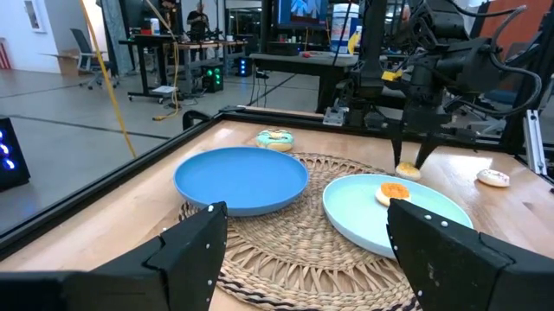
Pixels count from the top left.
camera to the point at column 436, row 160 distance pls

58.2 centimeters

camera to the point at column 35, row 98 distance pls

413.7 centimeters

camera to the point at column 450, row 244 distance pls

7.1 centimeters

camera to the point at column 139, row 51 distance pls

354.0 centimeters

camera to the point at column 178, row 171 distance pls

40.8 centimeters

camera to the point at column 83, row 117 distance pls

341.4 centimeters

